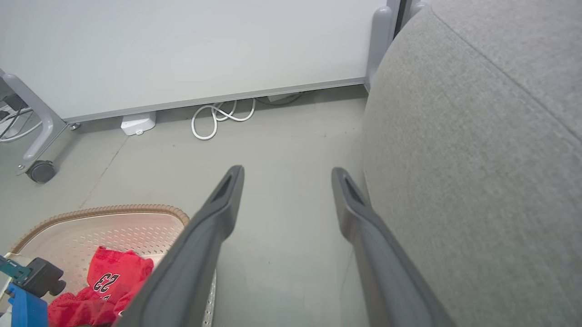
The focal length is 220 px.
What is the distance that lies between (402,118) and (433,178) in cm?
6.9

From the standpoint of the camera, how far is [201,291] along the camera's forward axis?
2.43 inches

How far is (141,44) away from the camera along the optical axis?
497mm

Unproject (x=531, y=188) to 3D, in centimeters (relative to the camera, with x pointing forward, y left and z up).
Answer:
(9.5, -11.1, -1.2)

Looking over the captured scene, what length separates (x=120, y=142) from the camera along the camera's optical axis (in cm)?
66.2

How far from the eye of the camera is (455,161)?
0.14 meters

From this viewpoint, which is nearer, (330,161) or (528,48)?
(528,48)

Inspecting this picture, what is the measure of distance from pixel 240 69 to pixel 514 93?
1.768ft

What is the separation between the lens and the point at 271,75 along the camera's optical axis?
1.865 ft

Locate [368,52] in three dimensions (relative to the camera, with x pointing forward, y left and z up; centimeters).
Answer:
(52.9, -19.1, 26.4)

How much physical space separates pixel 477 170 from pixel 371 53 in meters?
0.50

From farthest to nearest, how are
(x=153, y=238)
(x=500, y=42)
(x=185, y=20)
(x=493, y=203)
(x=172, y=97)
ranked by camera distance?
(x=172, y=97) > (x=185, y=20) > (x=153, y=238) > (x=500, y=42) > (x=493, y=203)

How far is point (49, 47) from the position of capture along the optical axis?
487 millimetres

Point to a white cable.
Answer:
(216, 117)

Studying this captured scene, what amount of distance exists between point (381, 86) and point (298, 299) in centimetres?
33.5

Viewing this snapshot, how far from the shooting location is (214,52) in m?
0.52

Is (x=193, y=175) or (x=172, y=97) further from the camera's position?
(x=172, y=97)

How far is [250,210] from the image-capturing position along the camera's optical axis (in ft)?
1.52
